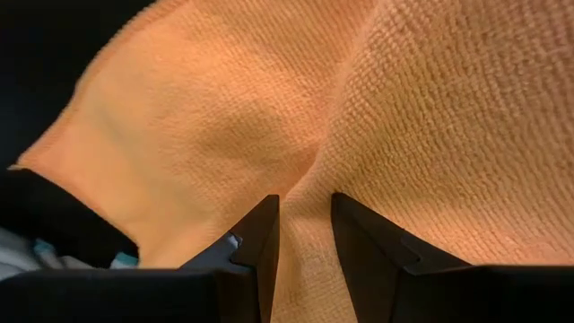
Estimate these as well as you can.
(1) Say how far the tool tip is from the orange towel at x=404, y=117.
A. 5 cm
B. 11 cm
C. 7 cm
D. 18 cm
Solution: A
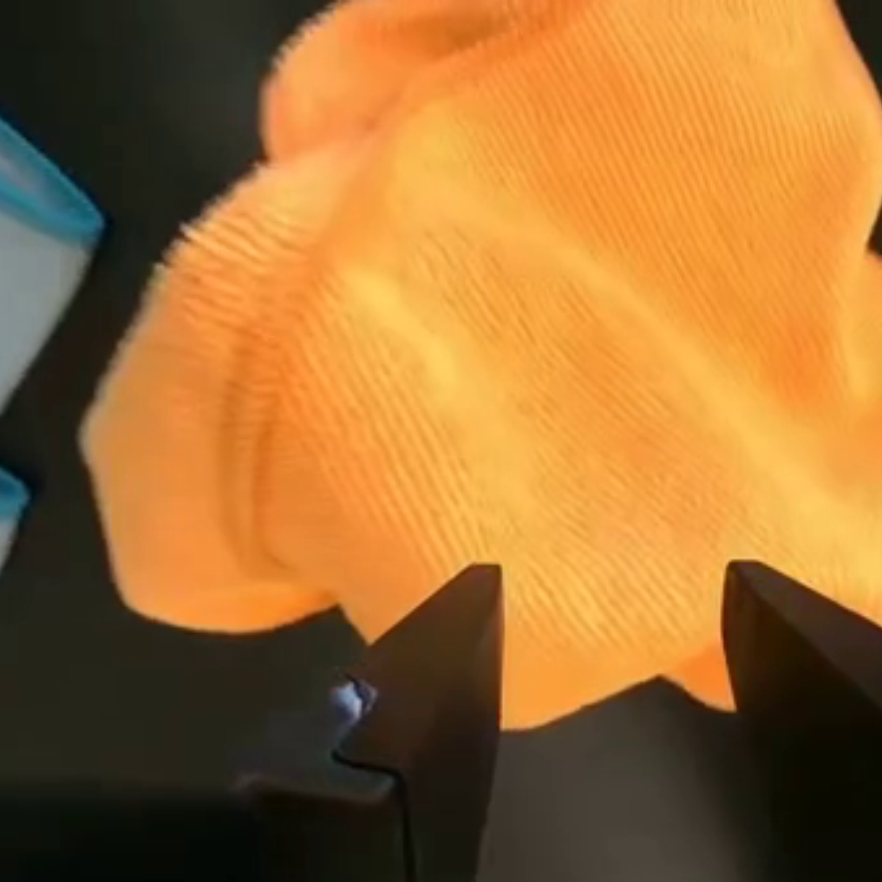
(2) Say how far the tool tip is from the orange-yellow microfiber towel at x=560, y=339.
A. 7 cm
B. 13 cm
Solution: A
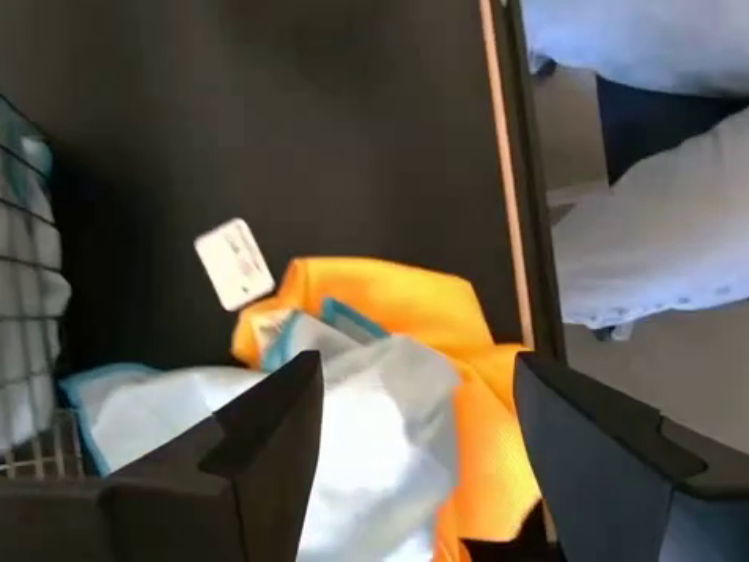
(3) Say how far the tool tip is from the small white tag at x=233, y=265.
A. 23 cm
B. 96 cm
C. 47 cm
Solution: A
